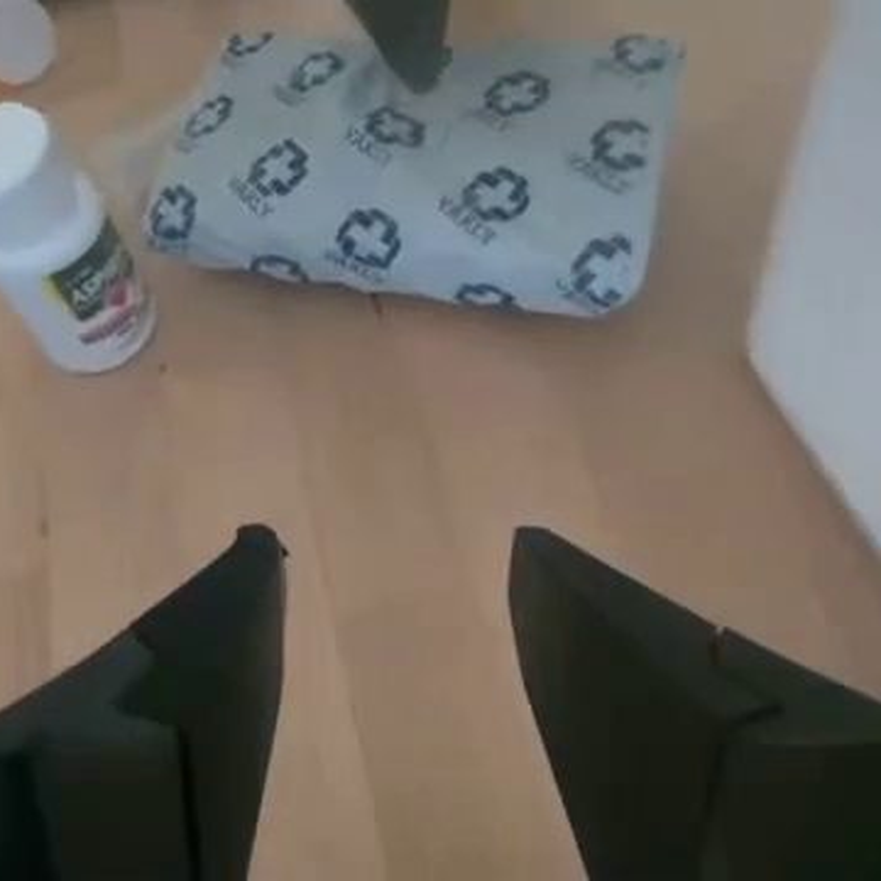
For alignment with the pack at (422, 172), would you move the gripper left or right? right
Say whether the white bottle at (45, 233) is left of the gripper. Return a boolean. True
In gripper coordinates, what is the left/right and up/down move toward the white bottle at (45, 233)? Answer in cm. left 10.5, up 2.8
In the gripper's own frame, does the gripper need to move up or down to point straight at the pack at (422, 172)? up
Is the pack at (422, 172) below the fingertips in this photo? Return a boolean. False
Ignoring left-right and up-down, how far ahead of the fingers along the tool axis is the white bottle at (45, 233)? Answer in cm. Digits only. 16.9
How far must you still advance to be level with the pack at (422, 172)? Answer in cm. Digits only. 19.7
